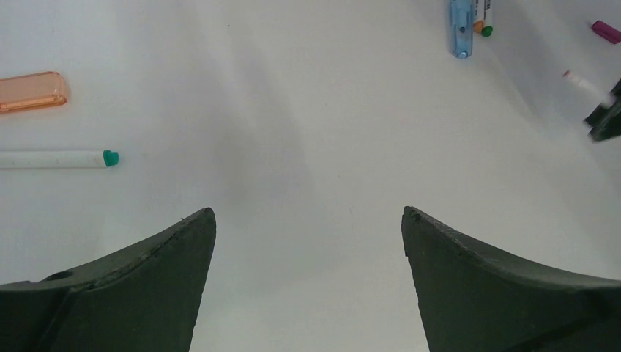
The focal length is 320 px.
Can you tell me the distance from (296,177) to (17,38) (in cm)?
25.8

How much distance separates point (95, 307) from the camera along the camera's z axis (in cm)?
6.7

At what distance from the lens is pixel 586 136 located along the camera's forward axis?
343 mm

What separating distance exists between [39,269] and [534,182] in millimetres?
412

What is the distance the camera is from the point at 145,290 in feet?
0.28

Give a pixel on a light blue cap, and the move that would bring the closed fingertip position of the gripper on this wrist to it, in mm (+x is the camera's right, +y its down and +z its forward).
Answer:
[460, 28], offset (171, -187, 206)

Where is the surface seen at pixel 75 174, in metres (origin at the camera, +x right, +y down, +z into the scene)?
(-0.174, -0.002, 0.228)

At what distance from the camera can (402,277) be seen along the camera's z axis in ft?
0.81

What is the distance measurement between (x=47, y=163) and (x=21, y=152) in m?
0.02

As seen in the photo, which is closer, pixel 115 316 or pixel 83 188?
pixel 115 316

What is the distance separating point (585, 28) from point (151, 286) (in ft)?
1.88

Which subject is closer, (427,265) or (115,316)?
(115,316)

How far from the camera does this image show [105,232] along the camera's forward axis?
21.9cm

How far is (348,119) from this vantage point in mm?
291

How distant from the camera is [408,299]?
0.794 ft

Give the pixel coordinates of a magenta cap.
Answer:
(606, 31)

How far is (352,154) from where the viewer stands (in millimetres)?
279

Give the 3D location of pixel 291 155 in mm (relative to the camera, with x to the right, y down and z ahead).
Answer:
(-18, -18, 267)

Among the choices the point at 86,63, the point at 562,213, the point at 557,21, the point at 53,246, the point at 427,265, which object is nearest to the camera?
the point at 427,265

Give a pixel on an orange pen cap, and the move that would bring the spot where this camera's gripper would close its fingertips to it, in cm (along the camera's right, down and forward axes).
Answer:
(31,91), offset (-20.8, -8.2, 8.3)
